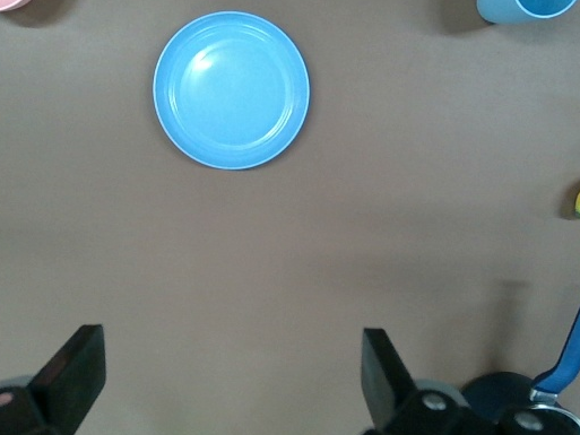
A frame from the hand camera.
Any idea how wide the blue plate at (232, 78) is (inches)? Maybe 7.8 in.
